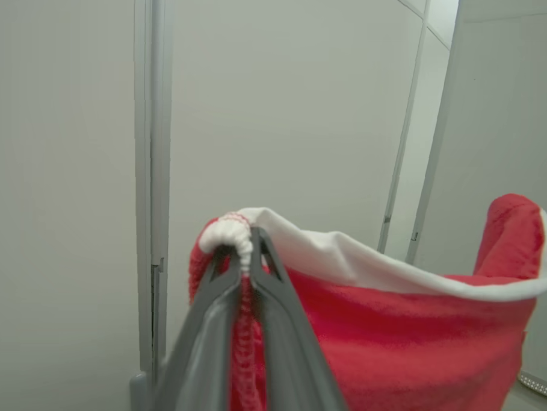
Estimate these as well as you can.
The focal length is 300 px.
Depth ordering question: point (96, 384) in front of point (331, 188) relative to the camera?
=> Yes.
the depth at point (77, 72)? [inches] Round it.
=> The camera is 17 inches from point (77, 72).
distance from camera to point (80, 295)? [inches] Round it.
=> 20 inches or so.
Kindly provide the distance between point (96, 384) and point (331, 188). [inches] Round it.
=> My estimate is 34 inches.
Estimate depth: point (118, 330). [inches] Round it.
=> About 23 inches from the camera.
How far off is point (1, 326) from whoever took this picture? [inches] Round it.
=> Approximately 17 inches.
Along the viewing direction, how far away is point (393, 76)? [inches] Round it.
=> Close to 45 inches.
